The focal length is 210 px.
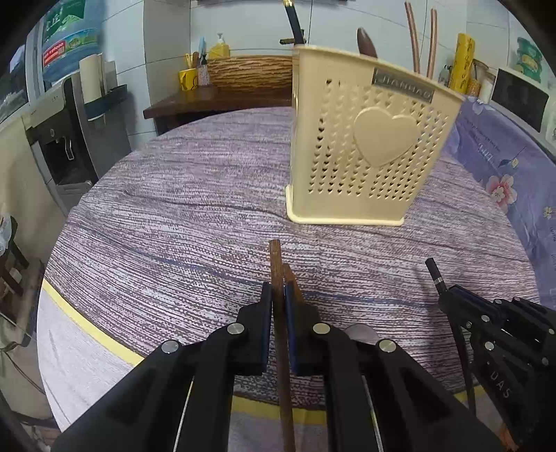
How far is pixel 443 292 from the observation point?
0.126 metres

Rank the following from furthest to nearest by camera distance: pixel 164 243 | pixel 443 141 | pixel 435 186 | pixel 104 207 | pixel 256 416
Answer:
1. pixel 435 186
2. pixel 104 207
3. pixel 164 243
4. pixel 443 141
5. pixel 256 416

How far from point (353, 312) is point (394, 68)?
6.95 inches

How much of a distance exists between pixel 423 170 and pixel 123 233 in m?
0.305

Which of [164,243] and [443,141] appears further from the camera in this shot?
[164,243]

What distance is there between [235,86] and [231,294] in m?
0.689

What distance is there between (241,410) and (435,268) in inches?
7.12

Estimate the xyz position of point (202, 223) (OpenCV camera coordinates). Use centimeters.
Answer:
(-7.5, -0.9, 19.8)

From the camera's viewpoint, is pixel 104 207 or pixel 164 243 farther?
pixel 104 207

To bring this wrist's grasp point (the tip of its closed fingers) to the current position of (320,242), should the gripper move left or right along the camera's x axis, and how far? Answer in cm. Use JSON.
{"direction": "right", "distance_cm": 3.7}

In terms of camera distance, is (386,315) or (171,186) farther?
(171,186)

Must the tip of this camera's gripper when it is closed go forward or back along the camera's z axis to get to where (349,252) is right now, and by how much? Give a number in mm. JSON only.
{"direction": "forward", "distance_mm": 50}

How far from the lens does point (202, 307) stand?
0.144 metres

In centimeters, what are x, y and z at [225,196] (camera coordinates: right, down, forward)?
(-5.7, -3.9, 22.5)

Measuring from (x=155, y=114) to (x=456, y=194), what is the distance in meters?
0.884

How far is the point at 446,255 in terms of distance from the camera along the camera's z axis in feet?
0.602

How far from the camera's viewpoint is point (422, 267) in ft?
0.570

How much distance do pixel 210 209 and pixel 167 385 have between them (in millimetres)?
185

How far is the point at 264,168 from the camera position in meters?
0.266

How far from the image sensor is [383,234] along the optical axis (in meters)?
0.200

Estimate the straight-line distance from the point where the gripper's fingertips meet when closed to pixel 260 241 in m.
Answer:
0.066

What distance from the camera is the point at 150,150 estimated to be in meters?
0.307

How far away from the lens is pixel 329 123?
130 millimetres

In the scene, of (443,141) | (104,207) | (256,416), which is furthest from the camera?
(104,207)

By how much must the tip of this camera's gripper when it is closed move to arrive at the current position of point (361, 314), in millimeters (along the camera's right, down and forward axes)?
(63, 27, 14)

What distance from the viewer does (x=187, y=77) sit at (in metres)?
0.699

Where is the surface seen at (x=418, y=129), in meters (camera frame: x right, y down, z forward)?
(0.108, -0.081, 0.124)
